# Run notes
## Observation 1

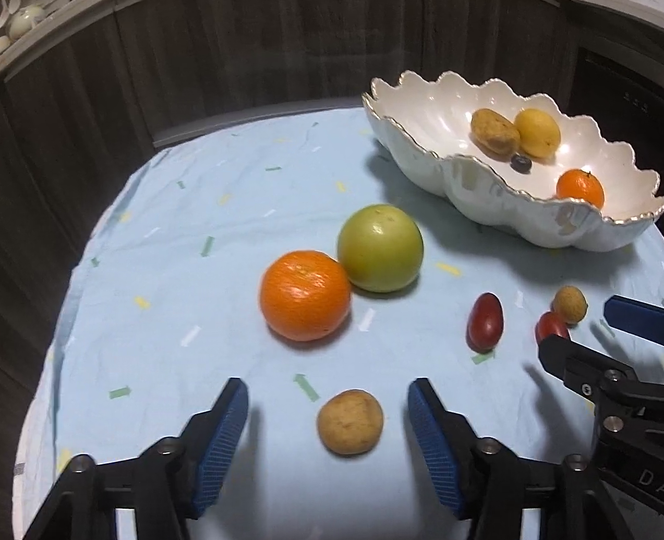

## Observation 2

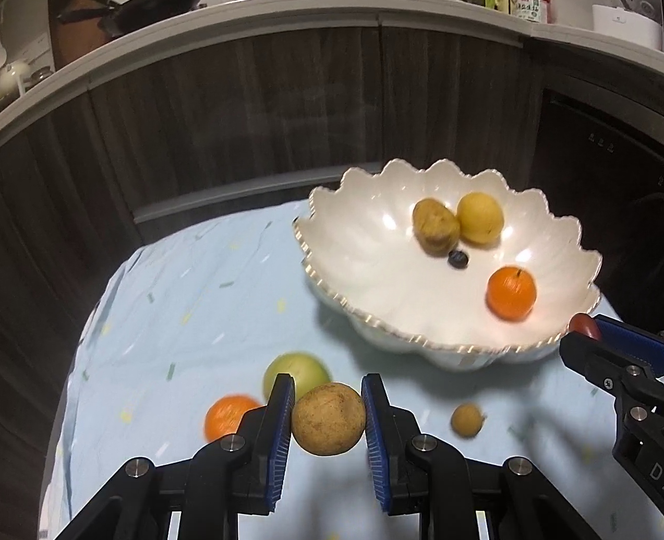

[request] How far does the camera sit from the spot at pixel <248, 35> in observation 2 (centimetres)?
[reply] Its depth is about 45.9 cm.
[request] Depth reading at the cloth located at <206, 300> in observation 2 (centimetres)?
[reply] Maybe 30.2 cm.
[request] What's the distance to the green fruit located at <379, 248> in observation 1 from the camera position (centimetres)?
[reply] 15.5 cm from the camera.
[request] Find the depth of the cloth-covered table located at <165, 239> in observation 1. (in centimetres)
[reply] The depth is 21.7 cm.
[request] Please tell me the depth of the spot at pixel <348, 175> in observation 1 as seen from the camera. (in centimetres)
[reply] Roughly 26.7 cm from the viewpoint.
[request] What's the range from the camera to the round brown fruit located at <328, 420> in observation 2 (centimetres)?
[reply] 9.4 cm.
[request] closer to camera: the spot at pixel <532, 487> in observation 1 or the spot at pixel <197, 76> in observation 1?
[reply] It's the spot at pixel <532, 487> in observation 1.
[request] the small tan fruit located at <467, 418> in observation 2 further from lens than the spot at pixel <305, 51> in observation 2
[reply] No
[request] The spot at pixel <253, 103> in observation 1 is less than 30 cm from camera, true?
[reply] No
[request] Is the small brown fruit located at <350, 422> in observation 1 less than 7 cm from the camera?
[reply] No
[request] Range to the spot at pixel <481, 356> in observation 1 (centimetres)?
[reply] It's about 14.5 cm away.
